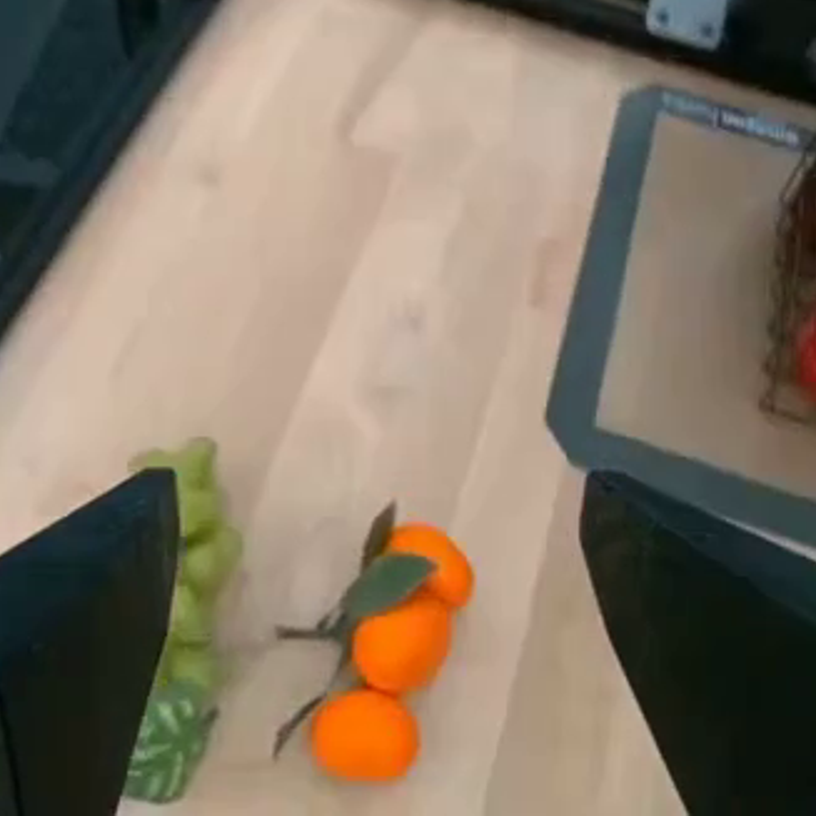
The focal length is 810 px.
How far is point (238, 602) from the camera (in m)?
0.38
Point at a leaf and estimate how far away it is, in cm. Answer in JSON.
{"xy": [393, 577], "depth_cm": 33.6}
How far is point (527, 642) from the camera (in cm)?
37.6
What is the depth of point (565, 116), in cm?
52.5
